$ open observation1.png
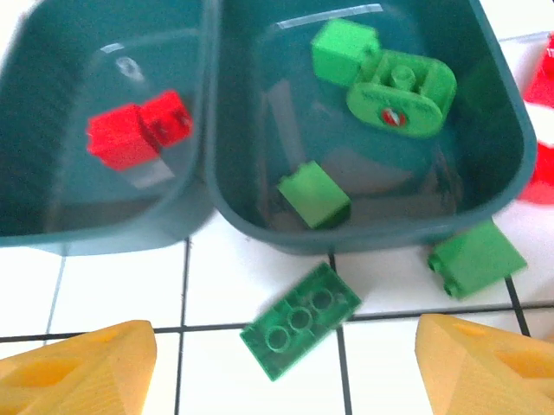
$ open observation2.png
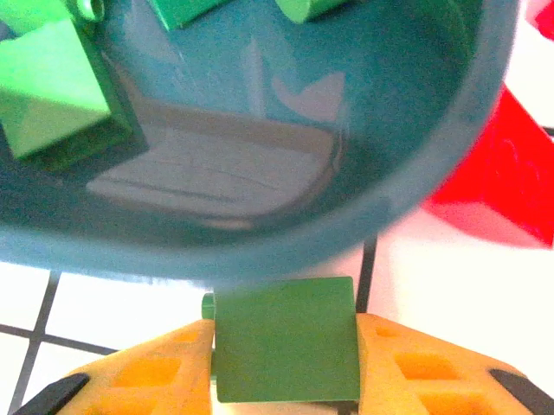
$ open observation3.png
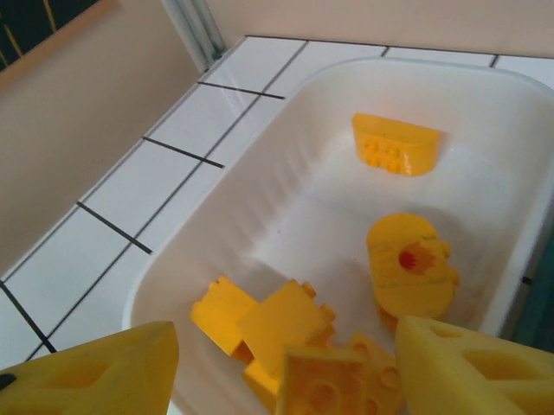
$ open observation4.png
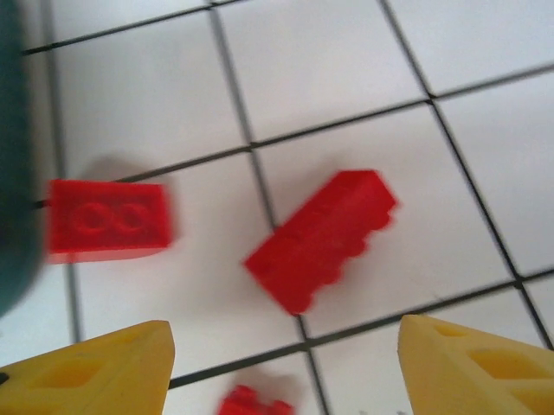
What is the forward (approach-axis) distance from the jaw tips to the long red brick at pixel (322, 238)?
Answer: I'd say 49 millimeters.
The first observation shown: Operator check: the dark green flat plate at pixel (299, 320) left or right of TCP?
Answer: From what I can see, right.
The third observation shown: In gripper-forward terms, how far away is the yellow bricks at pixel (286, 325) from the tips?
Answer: Roughly 56 millimeters ahead of the tips.
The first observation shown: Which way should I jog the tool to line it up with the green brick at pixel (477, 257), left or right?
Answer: Right, no doubt.
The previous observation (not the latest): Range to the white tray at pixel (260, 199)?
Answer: The camera is 245 millimeters from the white tray at pixel (260, 199).
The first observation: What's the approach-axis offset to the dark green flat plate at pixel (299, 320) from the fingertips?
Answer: Looks like 74 millimeters.
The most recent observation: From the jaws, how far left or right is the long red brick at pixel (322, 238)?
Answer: I'd say 16 millimeters to the right.
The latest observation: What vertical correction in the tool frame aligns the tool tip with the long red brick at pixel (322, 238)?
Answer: The long red brick at pixel (322, 238) is 2 millimeters up.
